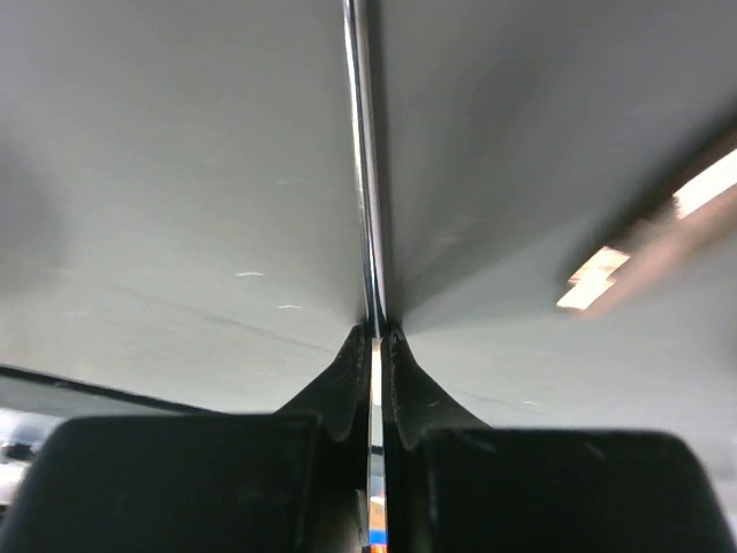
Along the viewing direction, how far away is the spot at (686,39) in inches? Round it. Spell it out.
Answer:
Two inches
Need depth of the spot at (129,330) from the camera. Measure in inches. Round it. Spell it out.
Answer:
Seven inches
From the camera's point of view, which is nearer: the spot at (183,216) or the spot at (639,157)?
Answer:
The spot at (639,157)
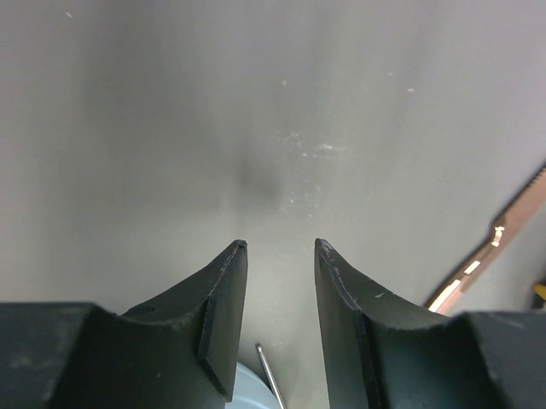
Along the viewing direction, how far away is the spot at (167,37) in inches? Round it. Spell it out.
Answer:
Five inches
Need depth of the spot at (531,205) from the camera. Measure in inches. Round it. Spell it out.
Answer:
Eight inches
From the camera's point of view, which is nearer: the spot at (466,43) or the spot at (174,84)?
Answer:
The spot at (174,84)
